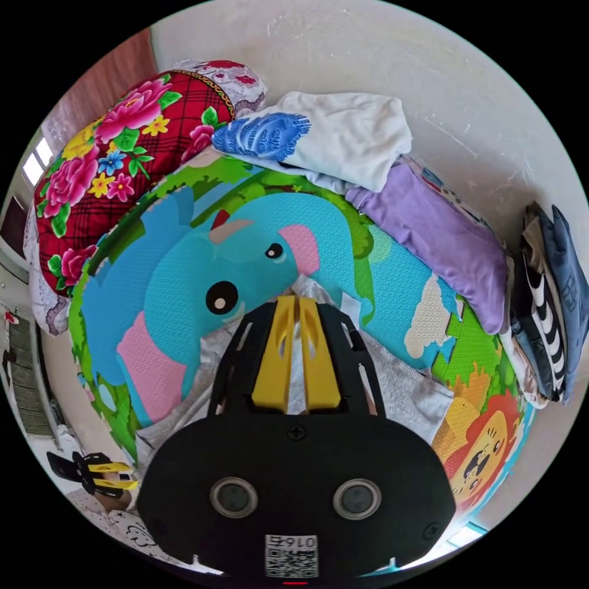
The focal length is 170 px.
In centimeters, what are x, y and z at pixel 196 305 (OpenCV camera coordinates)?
(-18.1, 0.9, 28.2)

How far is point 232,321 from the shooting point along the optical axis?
0.277 meters

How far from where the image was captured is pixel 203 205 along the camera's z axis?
1.160 ft

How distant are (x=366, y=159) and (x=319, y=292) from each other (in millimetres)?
269

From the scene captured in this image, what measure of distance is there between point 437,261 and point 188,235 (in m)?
0.536

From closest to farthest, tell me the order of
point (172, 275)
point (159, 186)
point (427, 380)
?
point (427, 380)
point (172, 275)
point (159, 186)

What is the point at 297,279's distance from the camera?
0.973 ft

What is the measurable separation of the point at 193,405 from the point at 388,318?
0.359 m

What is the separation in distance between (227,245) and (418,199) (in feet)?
1.538

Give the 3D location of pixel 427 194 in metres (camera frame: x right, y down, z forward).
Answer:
(0.362, -0.294, 0.343)

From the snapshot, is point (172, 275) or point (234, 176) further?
point (234, 176)

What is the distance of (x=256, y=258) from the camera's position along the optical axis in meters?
0.312

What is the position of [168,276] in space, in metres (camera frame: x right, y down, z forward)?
(-0.264, -0.050, 0.297)

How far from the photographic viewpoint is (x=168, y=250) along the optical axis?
0.315m

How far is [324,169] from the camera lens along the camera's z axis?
0.298m

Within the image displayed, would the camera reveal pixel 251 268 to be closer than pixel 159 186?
Yes

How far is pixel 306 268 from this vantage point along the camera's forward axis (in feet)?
1.010

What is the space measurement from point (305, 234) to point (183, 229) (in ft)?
0.929

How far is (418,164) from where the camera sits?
0.432m

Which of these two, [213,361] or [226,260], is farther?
[226,260]

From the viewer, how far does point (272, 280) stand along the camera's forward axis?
0.300m

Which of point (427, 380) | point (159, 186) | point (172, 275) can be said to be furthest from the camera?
point (159, 186)

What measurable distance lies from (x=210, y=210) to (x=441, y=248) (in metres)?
0.532
